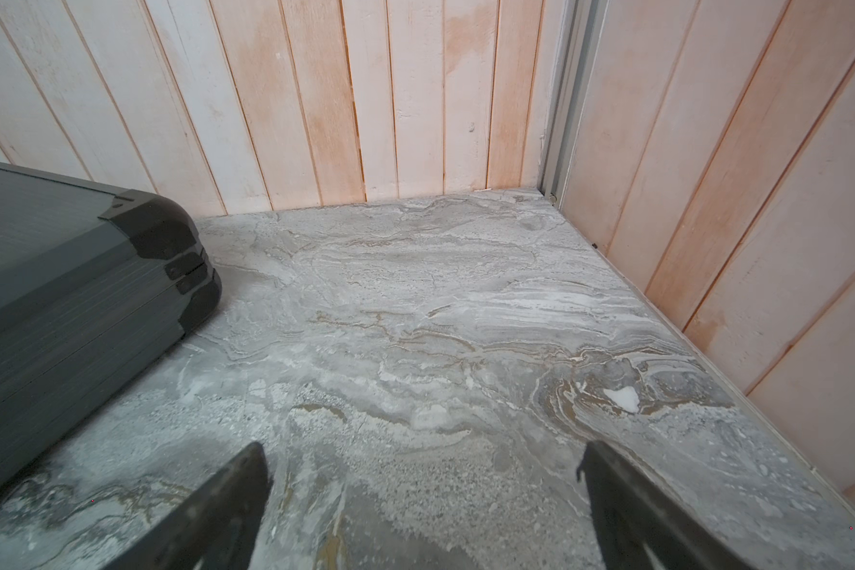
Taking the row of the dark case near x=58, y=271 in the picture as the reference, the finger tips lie below it.
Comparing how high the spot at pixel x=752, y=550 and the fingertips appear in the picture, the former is lower.
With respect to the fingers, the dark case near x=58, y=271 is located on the left.
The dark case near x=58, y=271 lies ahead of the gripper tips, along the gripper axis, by 10.3 centimetres.
